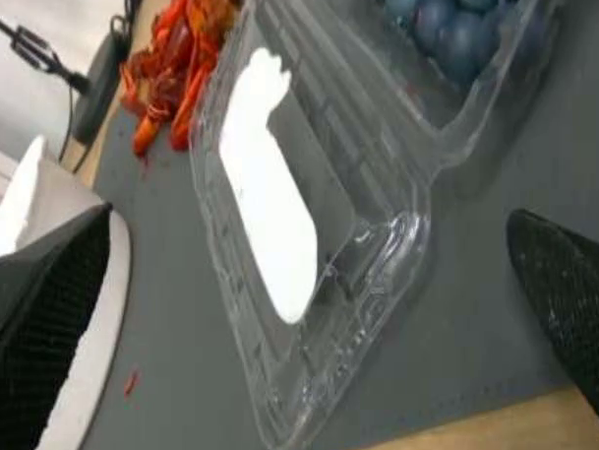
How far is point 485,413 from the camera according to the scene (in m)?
0.139

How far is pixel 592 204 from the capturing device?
5.23 inches

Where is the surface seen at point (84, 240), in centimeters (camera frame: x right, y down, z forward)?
(-4.7, 0.3, 10.1)

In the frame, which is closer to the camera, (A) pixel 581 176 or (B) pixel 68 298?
(B) pixel 68 298

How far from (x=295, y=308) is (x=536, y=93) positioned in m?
0.098

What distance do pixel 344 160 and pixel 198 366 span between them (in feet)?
0.438

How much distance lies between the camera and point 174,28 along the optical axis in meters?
0.420

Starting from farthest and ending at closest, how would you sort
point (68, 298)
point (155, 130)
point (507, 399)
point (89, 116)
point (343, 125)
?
point (89, 116) → point (155, 130) → point (343, 125) → point (507, 399) → point (68, 298)

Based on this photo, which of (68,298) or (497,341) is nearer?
(68,298)

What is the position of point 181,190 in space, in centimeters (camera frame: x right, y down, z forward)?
(-8.8, -1.9, 35.1)

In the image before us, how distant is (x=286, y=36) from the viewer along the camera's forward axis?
234 millimetres

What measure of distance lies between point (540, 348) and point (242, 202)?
0.135m

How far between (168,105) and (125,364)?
0.161m

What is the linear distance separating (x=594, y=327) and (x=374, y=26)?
15.8 centimetres

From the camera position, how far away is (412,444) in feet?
0.500

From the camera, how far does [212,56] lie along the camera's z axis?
0.367m

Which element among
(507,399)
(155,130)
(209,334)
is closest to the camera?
(507,399)

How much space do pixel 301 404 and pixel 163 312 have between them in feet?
0.497

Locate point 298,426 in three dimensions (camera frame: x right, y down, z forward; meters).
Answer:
(-0.001, 0.059, 0.190)

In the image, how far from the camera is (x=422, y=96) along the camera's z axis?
18.7cm

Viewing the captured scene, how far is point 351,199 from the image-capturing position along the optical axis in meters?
0.171

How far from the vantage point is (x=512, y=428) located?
0.433ft

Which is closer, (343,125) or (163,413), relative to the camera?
(343,125)
